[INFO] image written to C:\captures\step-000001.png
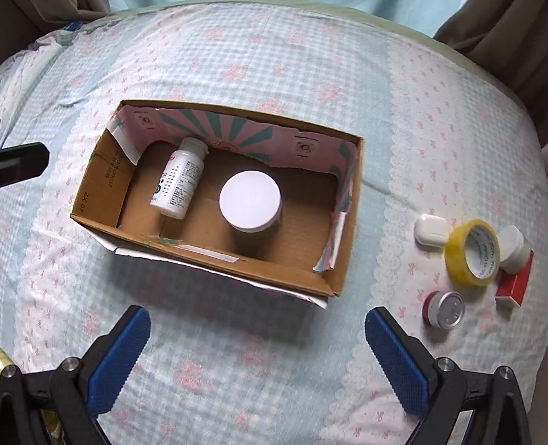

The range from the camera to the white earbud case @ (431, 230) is 30.9 cm.
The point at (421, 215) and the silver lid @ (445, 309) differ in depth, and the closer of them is the silver lid @ (445, 309).
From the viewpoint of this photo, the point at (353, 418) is 25.9 cm away.
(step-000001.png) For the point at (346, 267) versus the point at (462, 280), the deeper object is the point at (462, 280).
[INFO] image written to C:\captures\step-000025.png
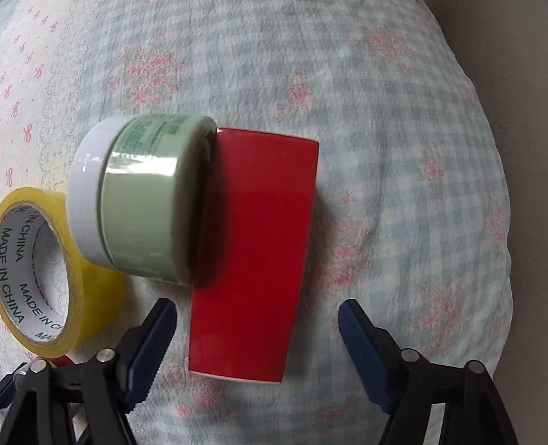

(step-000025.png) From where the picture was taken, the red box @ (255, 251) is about 9.3 cm away.
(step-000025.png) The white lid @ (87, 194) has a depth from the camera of 6.5 cm.
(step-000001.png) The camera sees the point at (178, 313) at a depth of 30.2 cm.
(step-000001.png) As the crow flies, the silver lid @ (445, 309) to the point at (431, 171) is 20.9 cm.
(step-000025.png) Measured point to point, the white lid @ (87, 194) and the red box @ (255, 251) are 6.2 cm apart.
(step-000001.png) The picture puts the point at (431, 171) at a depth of 34.4 cm.
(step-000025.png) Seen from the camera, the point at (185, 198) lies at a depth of 7.3 cm.
